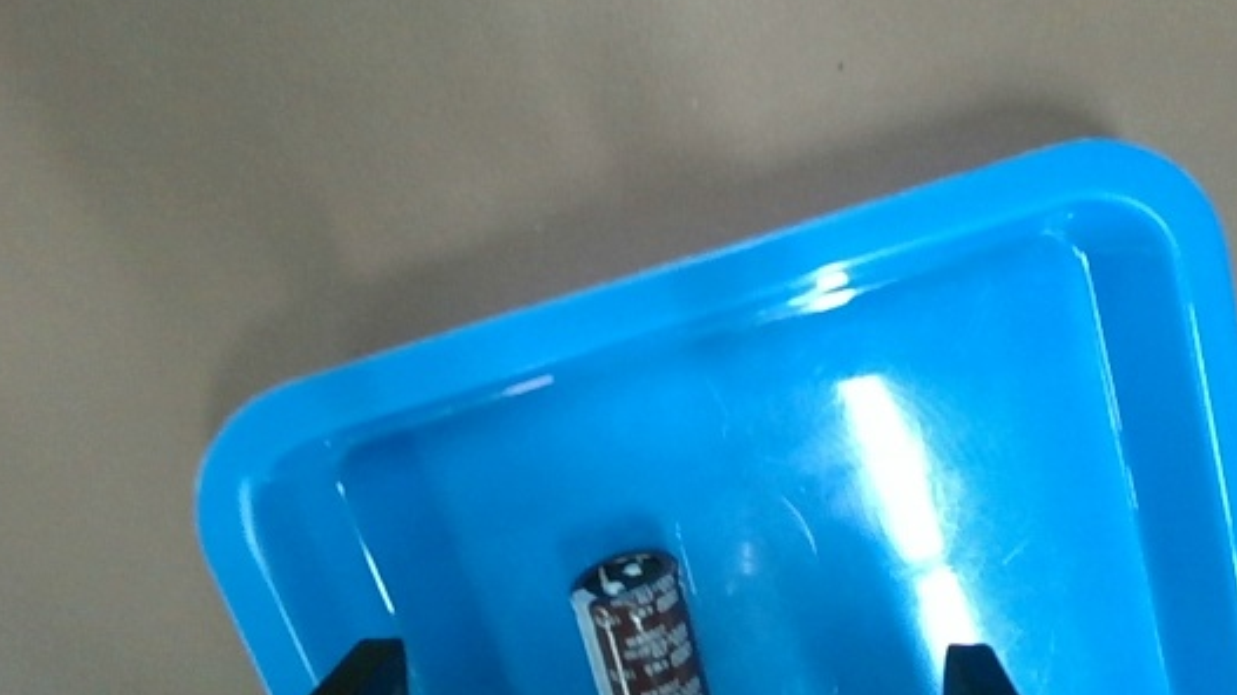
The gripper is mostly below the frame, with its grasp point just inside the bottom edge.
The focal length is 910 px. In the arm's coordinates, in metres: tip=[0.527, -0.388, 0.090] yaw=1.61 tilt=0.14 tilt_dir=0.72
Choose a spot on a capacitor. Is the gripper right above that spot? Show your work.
Capacitor: pixel (627, 597)
Where the gripper would land: (666, 502)
Error right in the picture: about -0.012 m
Error up in the picture: about -0.016 m
Picture right, in the arm's axes = (cos(yaw), sin(yaw)) = (cos(1.61), sin(1.61)) = (-0.039, 0.999)
Picture up, in the arm's axes = (-sin(yaw), cos(yaw)) = (-0.999, -0.039)
Move = error right * picture right + error up * picture up = -0.012 * (-0.039, 0.999) + (-0.016) * (-0.999, -0.039) = (0.016, -0.011) m
Target = tip + move = (0.527, -0.388) + (0.016, -0.011) = (0.543, -0.399) m
Length of the move = sqrt(0.016^2 + (-0.011)^2) = 0.019 m
Lined up (within 0.02 m)? 0.019 < 0.02, so yes
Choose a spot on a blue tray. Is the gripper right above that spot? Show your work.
Blue tray: pixel (925, 419)
Where the gripper would land: (666, 502)
Error right in the picture: about 0.074 m
Error up in the picture: about 0.021 m
Picture right, in the arm's axes = (cos(yaw), sin(yaw)) = (cos(1.61), sin(1.61)) = (-0.039, 0.999)
Picture up, in the arm's axes = (-sin(yaw), cos(yaw)) = (-0.999, -0.039)
Move = error right * picture right + error up * picture up = 0.074 * (-0.039, 0.999) + 0.021 * (-0.999, -0.039) = (-0.024, 0.073) m
Target = tip + move = (0.527, -0.388) + (-0.024, 0.073) = (0.503, -0.315) m
Length of the move = sqrt((-0.024)^2 + 0.073^2) = 0.077 m
Lined up (within 0.02 m)? 0.077 >= 0.02, so no
